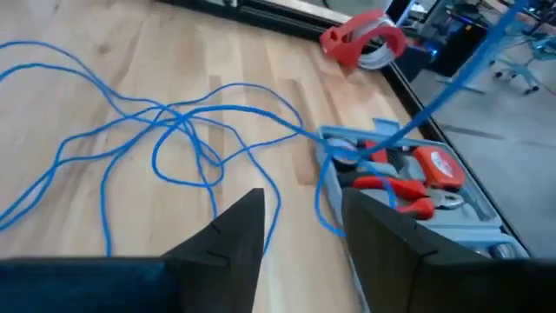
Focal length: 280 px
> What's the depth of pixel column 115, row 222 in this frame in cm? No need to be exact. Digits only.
20
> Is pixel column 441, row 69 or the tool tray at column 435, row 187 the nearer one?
tool tray at column 435, row 187
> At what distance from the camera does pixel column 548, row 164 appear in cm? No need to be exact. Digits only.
242
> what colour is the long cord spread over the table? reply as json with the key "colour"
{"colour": "blue"}
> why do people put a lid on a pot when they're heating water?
a lid keeps the heat in, so the water boils faster.
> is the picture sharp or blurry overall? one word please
blurry
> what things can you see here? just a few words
cord, tape dispenser, toolbox, tools, wooden table
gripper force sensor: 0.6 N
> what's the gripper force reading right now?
the gripper force sensor reads 0.6 N.
